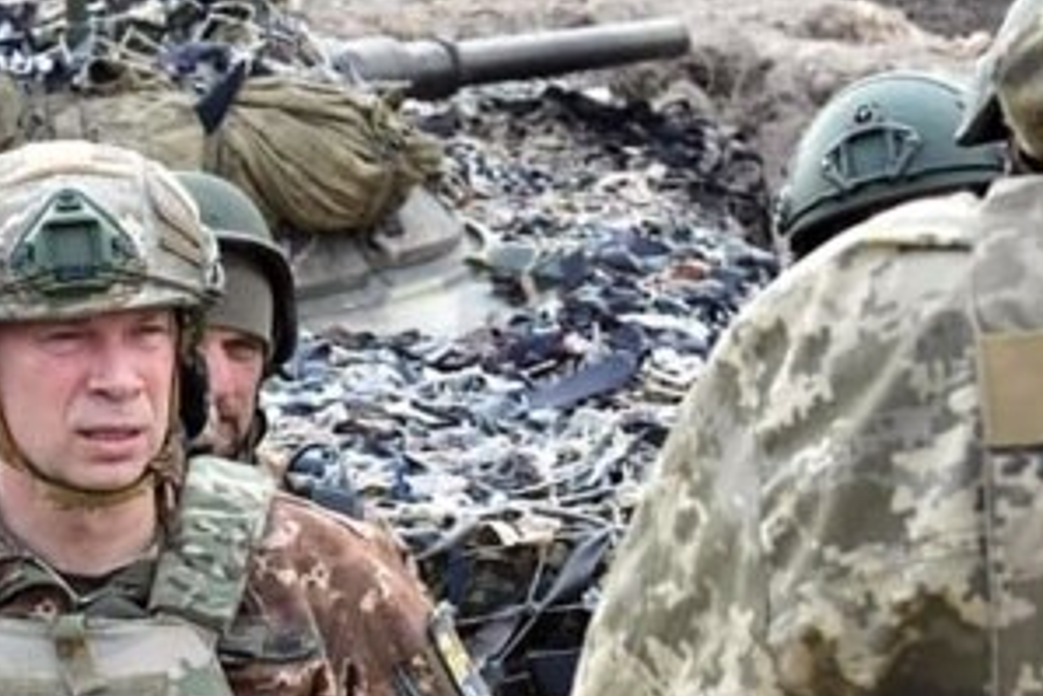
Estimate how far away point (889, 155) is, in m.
4.44
